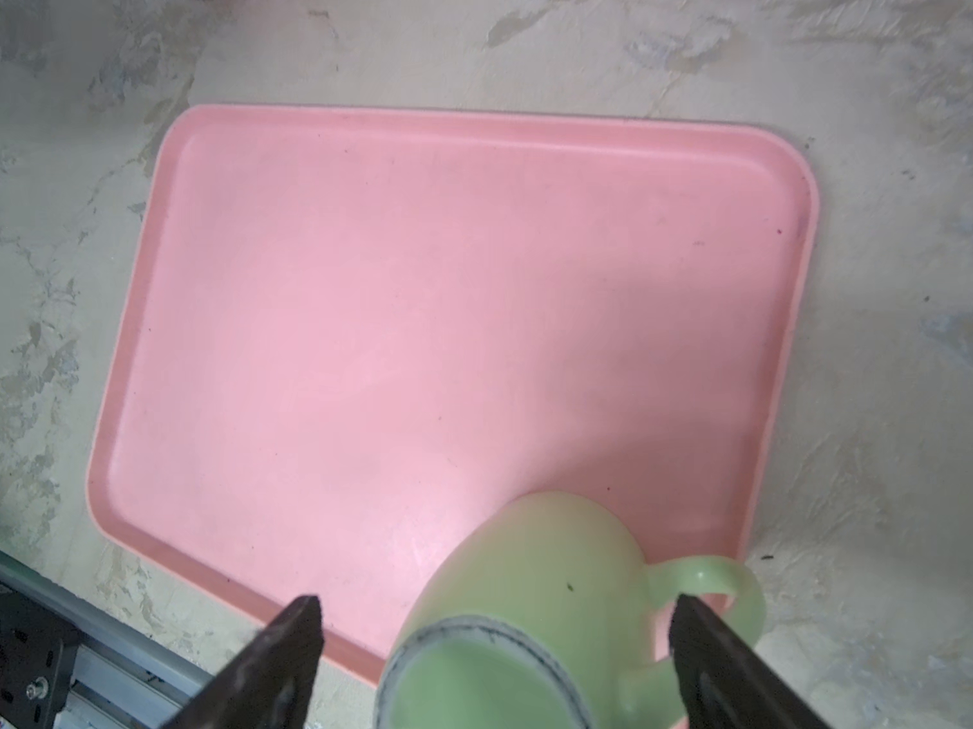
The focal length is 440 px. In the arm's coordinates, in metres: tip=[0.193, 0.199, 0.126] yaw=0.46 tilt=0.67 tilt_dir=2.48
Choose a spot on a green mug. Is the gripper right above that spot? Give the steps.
Green mug: at (529, 602)
Spot straight below the gripper: (501, 617)
Offset right in the image ≈ 0.004 m
Offset up in the image ≈ 0.000 m
Image right, in the arm's axes = (cos(yaw), sin(yaw)) = (cos(0.46), sin(0.46)) = (0.896, 0.444)
Image up, in the arm's axes = (-sin(yaw), cos(yaw)) = (-0.444, 0.896)
Move = offset right * image right + offset up * image up = 0.004 * (0.896, 0.444) + 0.000 * (-0.444, 0.896) = (0.004, 0.002) m
Goal = tip + move = (0.193, 0.199) + (0.004, 0.002) = (0.197, 0.201) m
Distance to move = sqrt(0.004^2 + 0.002^2) = 0.004 m
Lined up (within 0.02 m)? 0.004 < 0.02, so yes
